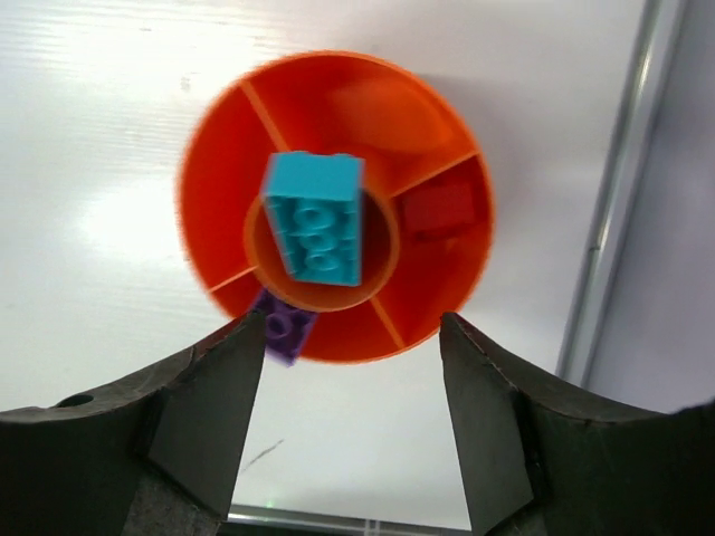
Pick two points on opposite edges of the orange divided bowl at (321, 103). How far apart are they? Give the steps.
Physical size: about 14.4 cm
Edge pixels: (199, 128), (477, 281)
Apparent size = sqrt((477 - 199)^2 + (281 - 128)^2) = 317 px
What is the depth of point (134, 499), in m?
0.069
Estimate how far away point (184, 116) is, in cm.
28.3
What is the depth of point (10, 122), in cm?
29.5
